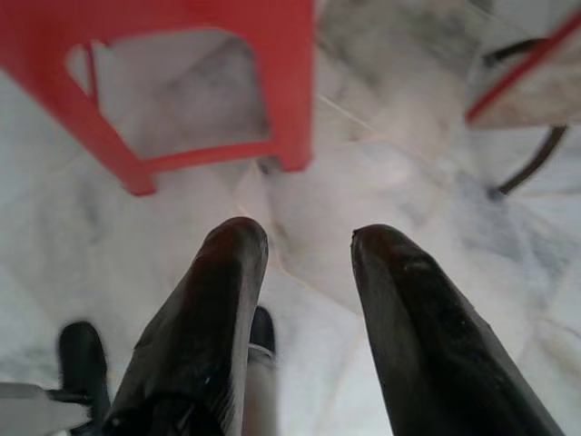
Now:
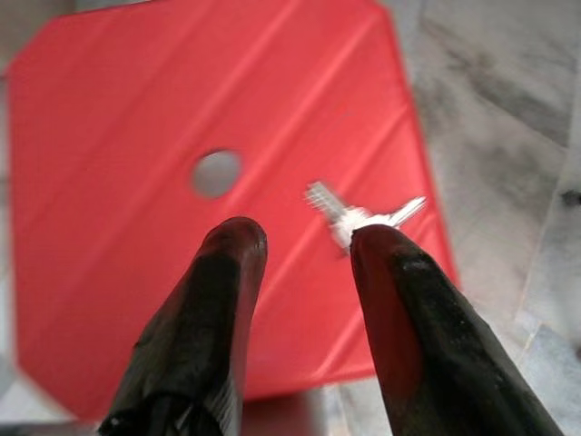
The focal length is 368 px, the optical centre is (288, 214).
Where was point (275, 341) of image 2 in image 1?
out of view
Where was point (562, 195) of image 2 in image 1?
[484, 57]
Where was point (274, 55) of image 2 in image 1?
out of view
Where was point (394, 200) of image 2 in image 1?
out of view
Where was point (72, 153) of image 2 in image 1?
out of view
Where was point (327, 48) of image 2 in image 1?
out of view
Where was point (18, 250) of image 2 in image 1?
out of view
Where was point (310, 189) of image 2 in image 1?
out of view
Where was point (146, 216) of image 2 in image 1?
out of view
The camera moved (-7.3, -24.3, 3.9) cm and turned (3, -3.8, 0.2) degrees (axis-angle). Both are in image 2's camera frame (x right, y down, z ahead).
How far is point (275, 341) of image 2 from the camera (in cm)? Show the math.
Match in image 1: out of view, so can't triangulate
Depth ≈ 21.5 cm
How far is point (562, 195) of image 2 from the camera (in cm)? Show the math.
Match in image 1: (484, 57)
Lens distortion: small
Without the rotation = (484, 57) rotated by (-3, 3.8, -0.2) degrees = (511, 73)
Parallax in y = 73 - 195 = -122 px
Pixels from centre = 73 - 214 = -141 px
Depth = (focal length * move down - pixels from centre * move ahead) / parallax = (368 * (-24.3) - (-141) * 3.9) / (-122) = (-8942.4 - (-549.9)) / (-122) = -8392.5 / (-122) = 68.8 cm
